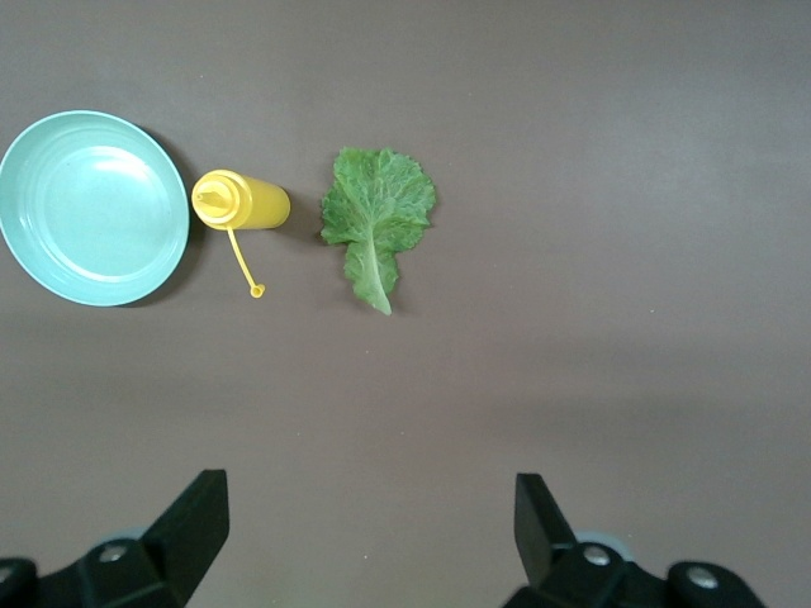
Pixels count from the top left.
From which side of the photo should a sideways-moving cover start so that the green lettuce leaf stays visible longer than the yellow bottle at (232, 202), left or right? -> Left.
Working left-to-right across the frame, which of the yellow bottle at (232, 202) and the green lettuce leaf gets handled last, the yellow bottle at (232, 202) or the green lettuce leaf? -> The green lettuce leaf.
